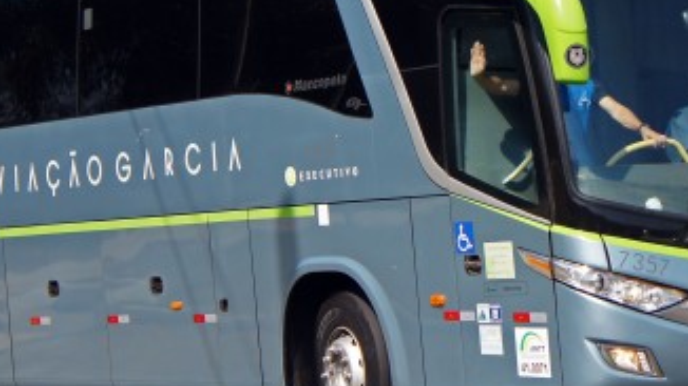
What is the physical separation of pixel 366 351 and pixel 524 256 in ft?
5.37

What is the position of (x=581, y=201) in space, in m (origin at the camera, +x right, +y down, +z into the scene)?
(1.34, 0.05, 12.07)

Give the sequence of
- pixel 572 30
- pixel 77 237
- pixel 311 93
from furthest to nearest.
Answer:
pixel 77 237 > pixel 311 93 > pixel 572 30

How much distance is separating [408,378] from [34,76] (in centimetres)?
555

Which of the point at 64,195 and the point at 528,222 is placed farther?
the point at 64,195

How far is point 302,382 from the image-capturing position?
14347 millimetres

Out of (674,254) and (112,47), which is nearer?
(674,254)

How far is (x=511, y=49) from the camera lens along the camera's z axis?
1251 cm

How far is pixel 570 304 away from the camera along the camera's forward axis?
12.1 meters

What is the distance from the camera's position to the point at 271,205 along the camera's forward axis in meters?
14.5

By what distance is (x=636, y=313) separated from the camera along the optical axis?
1203cm

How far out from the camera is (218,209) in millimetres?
15101

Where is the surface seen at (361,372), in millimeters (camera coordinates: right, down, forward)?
(114, 1141, 13673)

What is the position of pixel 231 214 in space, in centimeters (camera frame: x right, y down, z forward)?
(-79, 15, 1495)

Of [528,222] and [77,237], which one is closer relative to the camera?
[528,222]

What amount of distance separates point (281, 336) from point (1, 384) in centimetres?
443

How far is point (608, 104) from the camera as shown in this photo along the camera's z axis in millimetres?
12219

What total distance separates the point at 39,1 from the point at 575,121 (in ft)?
22.1

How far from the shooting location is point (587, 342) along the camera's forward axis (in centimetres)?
1208

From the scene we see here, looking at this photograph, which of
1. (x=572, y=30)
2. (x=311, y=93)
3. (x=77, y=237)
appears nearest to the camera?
(x=572, y=30)

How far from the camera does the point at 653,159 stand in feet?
39.9

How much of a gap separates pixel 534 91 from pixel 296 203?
2493 millimetres

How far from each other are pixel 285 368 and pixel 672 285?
10.8 ft
